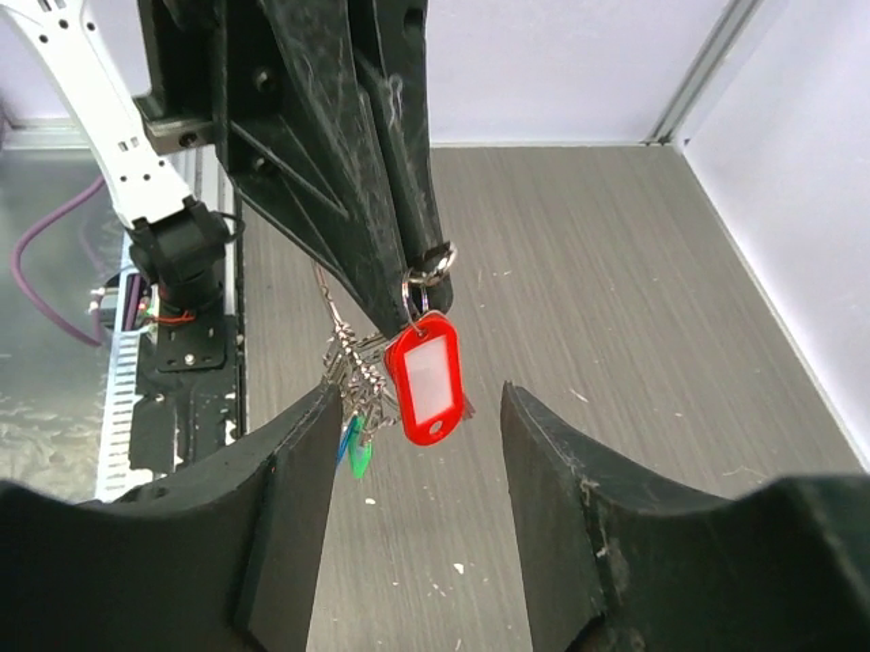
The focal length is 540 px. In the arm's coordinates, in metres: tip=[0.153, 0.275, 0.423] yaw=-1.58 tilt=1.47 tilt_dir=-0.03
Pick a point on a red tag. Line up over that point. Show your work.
Red tag: at (422, 360)
Spot straight below the gripper: (412, 417)
Gap right in the picture ~ 0.001 m
Gap up in the picture ~ 0.013 m
Picture right, in the arm's axes = (cos(yaw), sin(yaw)) = (cos(-1.58), sin(-1.58)) = (-0.009, -1.000)
Picture up, in the arm's axes = (-sin(yaw), cos(yaw)) = (1.000, -0.009)
Move = gap right * picture right + gap up * picture up = 0.001 * (-0.009, -1.000) + 0.013 * (1.000, -0.009) = (0.013, -0.001) m
New position = tip + move = (0.153, 0.275) + (0.013, -0.001) = (0.166, 0.274) m
Length of the move = sqrt(0.013**2 + (-0.001)**2) = 0.013 m
Lined up already (within 0.02 m)? 0.013 < 0.02, so yes
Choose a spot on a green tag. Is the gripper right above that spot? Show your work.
Green tag: at (358, 424)
Spot straight below the gripper: (412, 417)
Gap right in the picture ~ -0.013 m
Gap up in the picture ~ 0.035 m
Picture right, in the arm's axes = (cos(yaw), sin(yaw)) = (cos(-1.58), sin(-1.58)) = (-0.009, -1.000)
Picture up, in the arm's axes = (-sin(yaw), cos(yaw)) = (1.000, -0.009)
Move = gap right * picture right + gap up * picture up = -0.013 * (-0.009, -1.000) + 0.035 * (1.000, -0.009) = (0.035, 0.013) m
New position = tip + move = (0.153, 0.275) + (0.035, 0.013) = (0.188, 0.288) m
Length of the move = sqrt(0.035**2 + 0.013**2) = 0.037 m
Lined up (within 0.02 m)? 0.037 >= 0.02, so no
